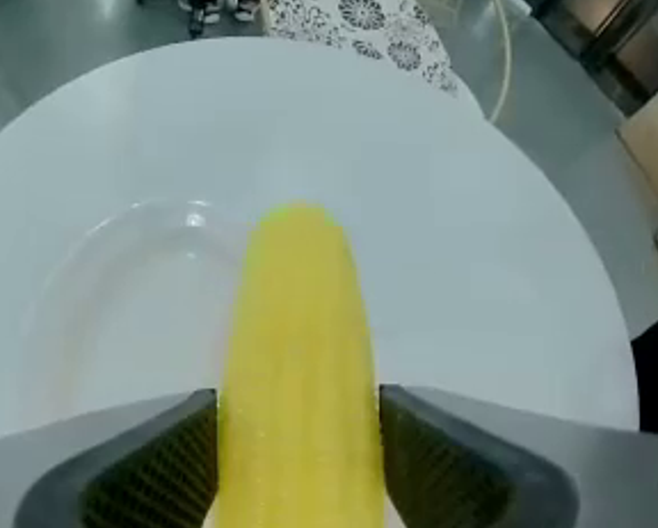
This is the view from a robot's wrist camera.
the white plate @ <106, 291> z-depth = 0.152 m.
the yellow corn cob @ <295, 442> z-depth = 0.112 m.
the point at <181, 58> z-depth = 0.228 m.
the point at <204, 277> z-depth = 0.171 m.
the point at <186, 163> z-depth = 0.195 m.
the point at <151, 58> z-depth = 0.218 m.
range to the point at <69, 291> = 0.146 m.
